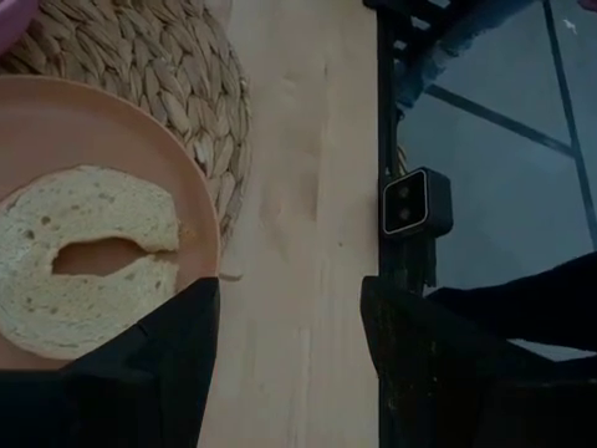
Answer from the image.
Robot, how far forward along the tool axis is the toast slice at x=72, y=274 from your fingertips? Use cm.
Approximately 8.5 centimetres.

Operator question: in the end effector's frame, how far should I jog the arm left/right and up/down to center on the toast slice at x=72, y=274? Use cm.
10.5 centimetres left, then 3.6 centimetres down.

